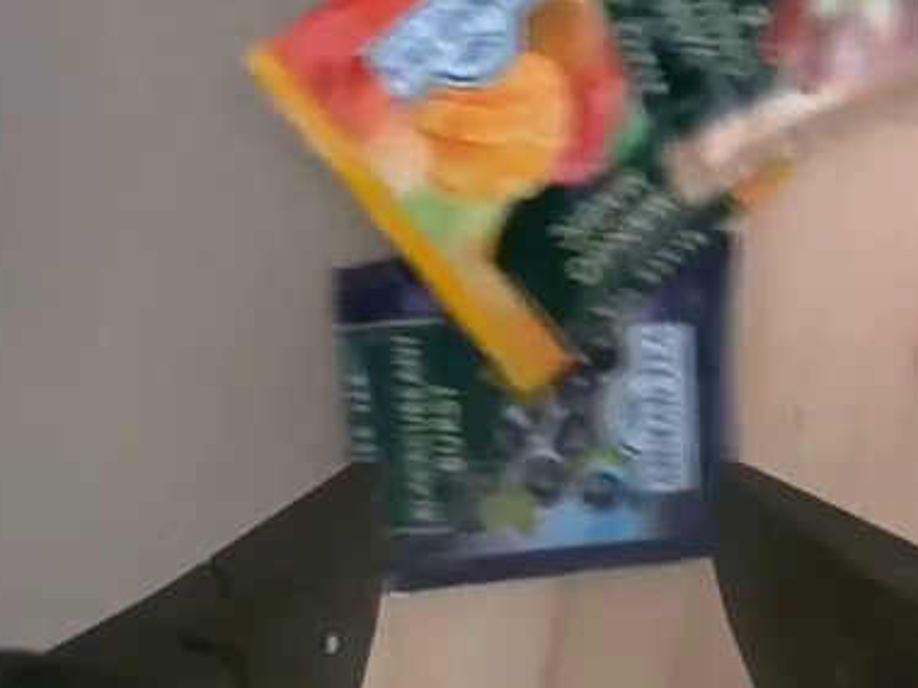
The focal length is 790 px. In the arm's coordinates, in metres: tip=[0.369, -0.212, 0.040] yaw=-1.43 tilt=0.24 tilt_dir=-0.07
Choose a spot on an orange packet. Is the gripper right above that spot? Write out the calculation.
Orange packet: at (439, 105)
Going straight down, the gripper lands at: (525, 432)
Error right in the image ≈ -0.016 m
Error up in the image ≈ 0.059 m
Image right, in the arm's axes = (cos(yaw), sin(yaw)) = (cos(-1.43), sin(-1.43)) = (0.140, -0.990)
Image up, in the arm's axes = (-sin(yaw), cos(yaw)) = (0.990, 0.140)
Move = error right × image right + error up × image up = -0.016 × (0.140, -0.990) + 0.059 × (0.990, 0.140) = (0.056, 0.024) m
Target = tip + move = (0.369, -0.212) + (0.056, 0.024) = (0.425, -0.188) m
Length of the move = √(0.056² + 0.024²) = 0.061 m
Lined up (within 0.02 m)? 0.061 ≥ 0.02, so no
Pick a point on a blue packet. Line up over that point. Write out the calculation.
Blue packet: at (536, 444)
Going straight down, the gripper lands at: (525, 432)
Error right in the image ≈ 0.002 m
Error up in the image ≈ -0.002 m
Image right, in the arm's axes = (cos(yaw), sin(yaw)) = (cos(-1.43), sin(-1.43)) = (0.140, -0.990)
Image up, in the arm's axes = (-sin(yaw), cos(yaw)) = (0.990, 0.140)
Move = error right × image right + error up × image up = 0.002 × (0.140, -0.990) + (-0.002) × (0.990, 0.140) = (-0.002, -0.002) m
Target = tip + move = (0.369, -0.212) + (-0.002, -0.002) = (0.367, -0.214) m
Length of the move = √((-0.002)² + (-0.002)²) = 0.003 m
Lined up to begin with (within 0.02 m)? 0.003 < 0.02, so yes
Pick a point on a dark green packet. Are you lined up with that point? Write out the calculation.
Dark green packet: at (781, 20)
Going straight down, the gripper lands at: (525, 432)
Error right in the image ≈ 0.045 m
Error up in the image ≈ 0.075 m
Image right, in the arm's axes = (cos(yaw), sin(yaw)) = (cos(-1.43), sin(-1.43)) = (0.140, -0.990)
Image up, in the arm's axes = (-sin(yaw), cos(yaw)) = (0.990, 0.140)
Move = error right × image right + error up × image up = 0.045 × (0.140, -0.990) + 0.075 × (0.990, 0.140) = (0.081, -0.034) m
Target = tip + move = (0.369, -0.212) + (0.081, -0.034) = (0.450, -0.246) m
Length of the move = √(0.081² + (-0.034)²) = 0.088 m
Lined up (within 0.02 m)? 0.088 ≥ 0.02, so no
